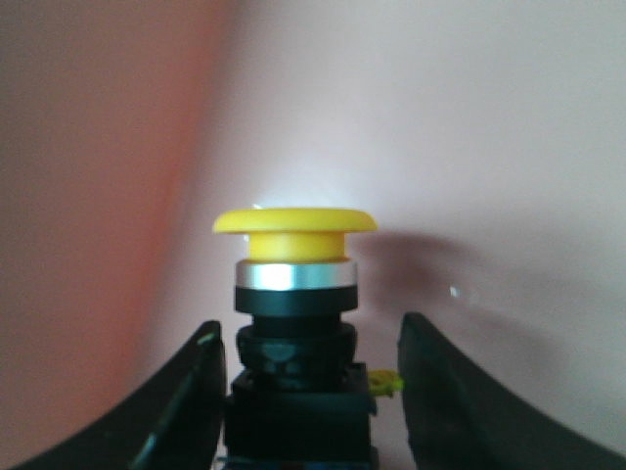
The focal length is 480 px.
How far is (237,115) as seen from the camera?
0.180m

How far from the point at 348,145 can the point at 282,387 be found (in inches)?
4.32

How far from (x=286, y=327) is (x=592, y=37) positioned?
5.84 inches

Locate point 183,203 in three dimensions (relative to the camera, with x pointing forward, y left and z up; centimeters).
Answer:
(18.0, 4.7, 0.8)

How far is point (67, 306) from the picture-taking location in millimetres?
137

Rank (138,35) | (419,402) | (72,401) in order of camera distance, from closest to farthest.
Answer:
(419,402) < (138,35) < (72,401)

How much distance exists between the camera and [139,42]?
132 mm

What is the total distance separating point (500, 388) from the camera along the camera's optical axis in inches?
3.15

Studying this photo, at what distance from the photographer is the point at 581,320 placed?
163 mm

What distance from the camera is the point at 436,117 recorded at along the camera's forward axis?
0.562 feet

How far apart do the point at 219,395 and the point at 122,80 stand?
0.086m

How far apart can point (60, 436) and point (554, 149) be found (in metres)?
0.186

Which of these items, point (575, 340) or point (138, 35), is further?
point (575, 340)

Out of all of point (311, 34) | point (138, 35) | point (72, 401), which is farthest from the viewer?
point (311, 34)

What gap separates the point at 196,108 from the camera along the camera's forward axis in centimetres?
17.0

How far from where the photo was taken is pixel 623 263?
161mm

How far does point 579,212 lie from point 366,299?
0.254ft

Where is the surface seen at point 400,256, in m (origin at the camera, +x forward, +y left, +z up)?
(0.171, -0.032, -0.011)

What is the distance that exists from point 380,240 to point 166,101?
8.6 centimetres

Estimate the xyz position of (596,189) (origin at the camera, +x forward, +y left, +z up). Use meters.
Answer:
(0.163, -0.096, 0.011)

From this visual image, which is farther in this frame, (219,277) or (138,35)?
(219,277)

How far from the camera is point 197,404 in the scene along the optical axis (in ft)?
0.279

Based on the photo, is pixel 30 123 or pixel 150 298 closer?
pixel 30 123
